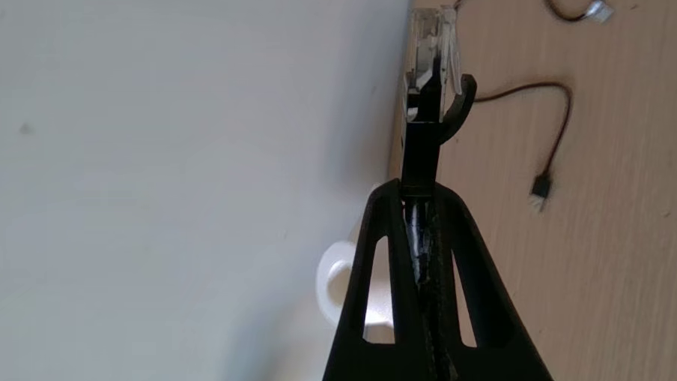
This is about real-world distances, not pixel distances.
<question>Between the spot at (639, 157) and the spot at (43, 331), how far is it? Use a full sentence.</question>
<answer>Taking depth into account, the spot at (43, 331) and the spot at (639, 157) are 45.8 centimetres apart.</answer>
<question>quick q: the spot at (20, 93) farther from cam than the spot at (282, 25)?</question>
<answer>no</answer>
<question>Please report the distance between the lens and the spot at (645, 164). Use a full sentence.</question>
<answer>The distance between the camera and the spot at (645, 164) comes out to 33.3 centimetres.</answer>
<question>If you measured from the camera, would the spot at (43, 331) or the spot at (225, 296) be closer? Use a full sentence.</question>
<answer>In the comparison between the spot at (43, 331) and the spot at (225, 296), the closer to the camera is the spot at (43, 331).</answer>
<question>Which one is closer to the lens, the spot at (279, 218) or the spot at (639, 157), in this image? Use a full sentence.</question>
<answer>The nearer to the camera, of the spot at (279, 218) and the spot at (639, 157), is the spot at (639, 157).</answer>
